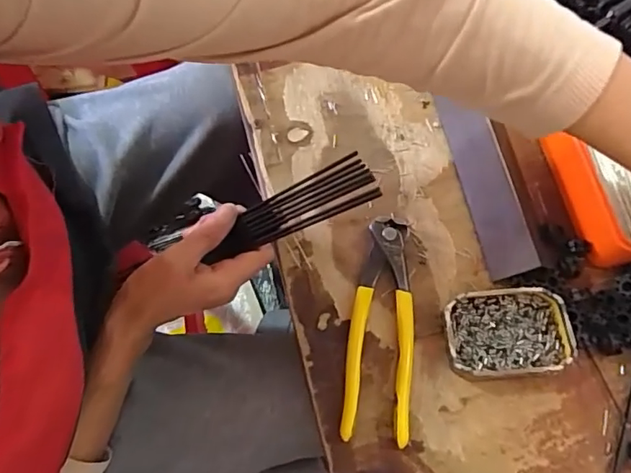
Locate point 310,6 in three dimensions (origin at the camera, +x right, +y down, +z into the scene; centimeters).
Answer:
(-0.3, -12.1, 27.2)

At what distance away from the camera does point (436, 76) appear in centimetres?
30.0

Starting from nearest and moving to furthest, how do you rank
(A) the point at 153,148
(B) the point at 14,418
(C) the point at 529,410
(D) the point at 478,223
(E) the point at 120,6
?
(E) the point at 120,6
(B) the point at 14,418
(C) the point at 529,410
(D) the point at 478,223
(A) the point at 153,148

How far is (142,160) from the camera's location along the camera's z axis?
1.770ft

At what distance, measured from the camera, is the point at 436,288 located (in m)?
0.40

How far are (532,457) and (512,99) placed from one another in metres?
0.24

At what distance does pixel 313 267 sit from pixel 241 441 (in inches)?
6.26

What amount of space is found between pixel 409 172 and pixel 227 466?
300mm

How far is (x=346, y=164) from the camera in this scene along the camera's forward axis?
0.32 m

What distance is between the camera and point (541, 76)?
279 millimetres

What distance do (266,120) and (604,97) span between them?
0.27 m

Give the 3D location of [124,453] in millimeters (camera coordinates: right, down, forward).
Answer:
(-167, 189, 449)

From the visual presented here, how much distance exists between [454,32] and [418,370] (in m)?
0.23

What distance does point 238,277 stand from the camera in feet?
1.30

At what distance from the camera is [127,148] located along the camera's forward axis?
53.0 cm

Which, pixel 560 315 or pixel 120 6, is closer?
pixel 120 6

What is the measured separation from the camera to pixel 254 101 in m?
0.46

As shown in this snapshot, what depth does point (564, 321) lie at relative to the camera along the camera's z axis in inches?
14.72

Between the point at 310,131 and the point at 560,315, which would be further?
the point at 310,131

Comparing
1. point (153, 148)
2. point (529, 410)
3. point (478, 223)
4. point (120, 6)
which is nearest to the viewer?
point (120, 6)

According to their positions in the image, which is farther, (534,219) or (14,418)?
(534,219)

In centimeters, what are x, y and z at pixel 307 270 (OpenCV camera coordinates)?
(-0.6, 2.6, 40.3)

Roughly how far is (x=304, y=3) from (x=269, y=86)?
7.88 inches
